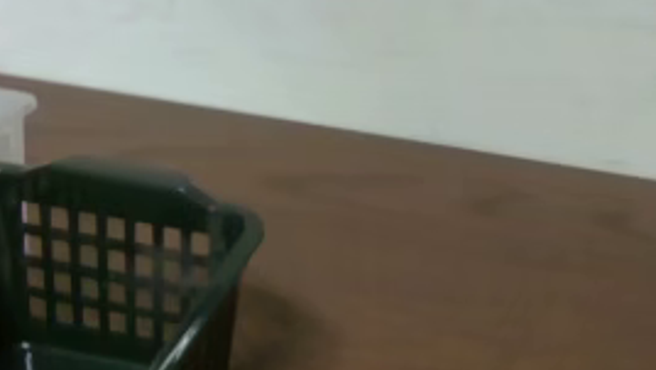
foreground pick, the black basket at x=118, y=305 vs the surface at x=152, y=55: the black basket at x=118, y=305
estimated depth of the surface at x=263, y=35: 23.4 inches
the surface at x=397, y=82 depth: 23.1 inches
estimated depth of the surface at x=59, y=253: 14.2 inches
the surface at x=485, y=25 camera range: 21.9 inches
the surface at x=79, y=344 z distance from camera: 14.6 inches
